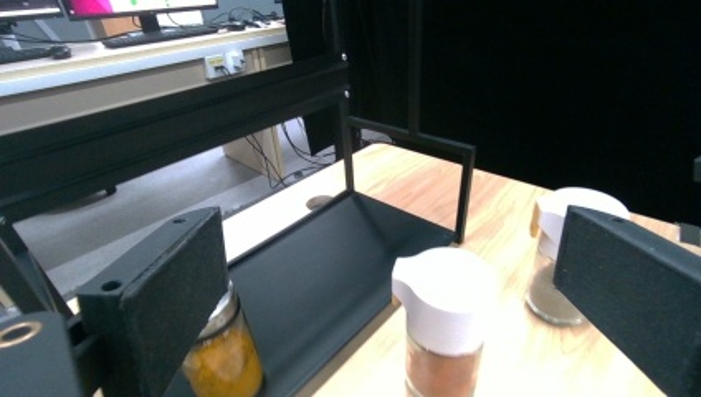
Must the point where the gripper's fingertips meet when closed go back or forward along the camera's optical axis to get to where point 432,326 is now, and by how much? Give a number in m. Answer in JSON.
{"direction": "forward", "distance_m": 0.127}

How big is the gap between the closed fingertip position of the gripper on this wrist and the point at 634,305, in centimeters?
6.4

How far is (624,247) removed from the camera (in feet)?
0.250

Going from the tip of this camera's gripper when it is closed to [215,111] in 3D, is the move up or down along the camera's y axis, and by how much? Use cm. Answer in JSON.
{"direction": "up", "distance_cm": 9.4}

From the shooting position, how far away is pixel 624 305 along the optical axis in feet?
0.253

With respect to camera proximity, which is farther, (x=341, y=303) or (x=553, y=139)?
(x=553, y=139)

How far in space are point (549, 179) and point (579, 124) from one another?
13.4 centimetres

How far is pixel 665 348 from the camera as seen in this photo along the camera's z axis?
68mm

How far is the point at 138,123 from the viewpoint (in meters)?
0.302

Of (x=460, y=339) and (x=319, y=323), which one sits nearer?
(x=460, y=339)

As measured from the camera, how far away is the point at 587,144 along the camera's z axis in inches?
28.67

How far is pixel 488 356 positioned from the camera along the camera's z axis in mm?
335

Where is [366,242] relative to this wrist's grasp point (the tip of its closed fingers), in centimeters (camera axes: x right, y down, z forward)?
(1.3, 5.3, 37.4)

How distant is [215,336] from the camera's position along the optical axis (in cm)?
26.9

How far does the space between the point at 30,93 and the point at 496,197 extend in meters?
1.401

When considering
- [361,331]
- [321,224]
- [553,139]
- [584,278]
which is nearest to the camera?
[584,278]

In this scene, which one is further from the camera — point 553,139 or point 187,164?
point 187,164

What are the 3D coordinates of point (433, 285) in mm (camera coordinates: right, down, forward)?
(58, 59, 244)

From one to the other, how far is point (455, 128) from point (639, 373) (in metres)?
0.730

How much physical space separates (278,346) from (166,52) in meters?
1.364

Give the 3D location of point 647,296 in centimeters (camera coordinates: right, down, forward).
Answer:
(6.0, 2.0, 7.1)

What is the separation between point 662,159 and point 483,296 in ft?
2.112

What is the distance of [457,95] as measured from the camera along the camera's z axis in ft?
3.037

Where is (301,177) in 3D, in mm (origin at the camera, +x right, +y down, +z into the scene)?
(-264, -114, 2014)

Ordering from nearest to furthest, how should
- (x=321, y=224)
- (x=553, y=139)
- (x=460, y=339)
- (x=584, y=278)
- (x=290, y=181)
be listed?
(x=584, y=278) < (x=460, y=339) < (x=321, y=224) < (x=553, y=139) < (x=290, y=181)

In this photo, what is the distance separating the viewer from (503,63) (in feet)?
2.645

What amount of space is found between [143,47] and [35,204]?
4.408 feet
